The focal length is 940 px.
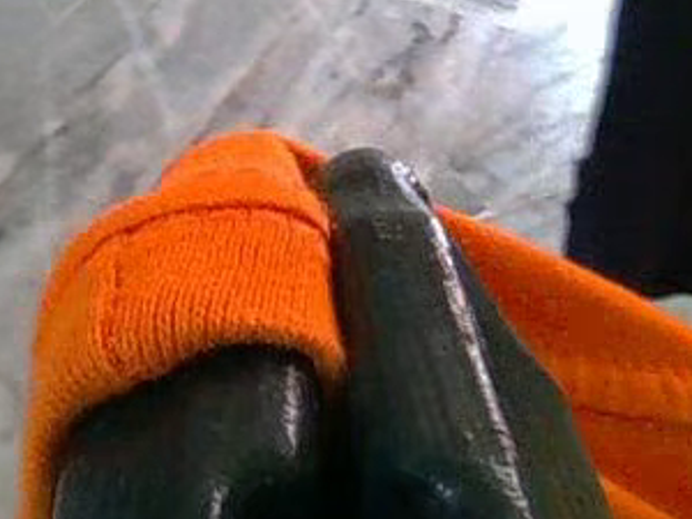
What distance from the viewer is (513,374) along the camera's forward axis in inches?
2.58

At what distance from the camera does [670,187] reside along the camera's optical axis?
548mm

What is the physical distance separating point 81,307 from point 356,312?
1.9 centimetres

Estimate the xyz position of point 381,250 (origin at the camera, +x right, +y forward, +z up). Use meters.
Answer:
(0.003, 0.072, 0.001)

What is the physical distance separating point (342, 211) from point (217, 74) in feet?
4.190

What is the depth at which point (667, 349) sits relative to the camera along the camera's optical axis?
108 mm

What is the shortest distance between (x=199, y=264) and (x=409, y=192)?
0.026 metres

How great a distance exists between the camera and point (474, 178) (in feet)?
4.086

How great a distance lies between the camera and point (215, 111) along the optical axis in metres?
1.266

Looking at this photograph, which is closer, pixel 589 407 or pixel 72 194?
pixel 589 407

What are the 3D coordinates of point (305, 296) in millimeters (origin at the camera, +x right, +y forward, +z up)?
(-3, 66, -2)

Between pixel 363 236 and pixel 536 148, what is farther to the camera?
pixel 536 148

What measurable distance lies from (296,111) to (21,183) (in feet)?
1.256

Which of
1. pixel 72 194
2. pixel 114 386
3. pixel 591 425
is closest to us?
pixel 114 386

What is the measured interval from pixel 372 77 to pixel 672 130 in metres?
0.862

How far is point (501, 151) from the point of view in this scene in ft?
4.205

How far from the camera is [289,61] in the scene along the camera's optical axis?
1.351 m

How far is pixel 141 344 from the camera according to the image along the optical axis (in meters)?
0.060

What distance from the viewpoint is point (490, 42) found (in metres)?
1.427

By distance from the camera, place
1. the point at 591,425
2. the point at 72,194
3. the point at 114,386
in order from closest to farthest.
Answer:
the point at 114,386 → the point at 591,425 → the point at 72,194

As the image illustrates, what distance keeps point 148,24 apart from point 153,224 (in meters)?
1.377

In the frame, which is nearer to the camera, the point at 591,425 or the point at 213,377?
the point at 213,377

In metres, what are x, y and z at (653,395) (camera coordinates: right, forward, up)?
(0.031, 0.103, -0.014)
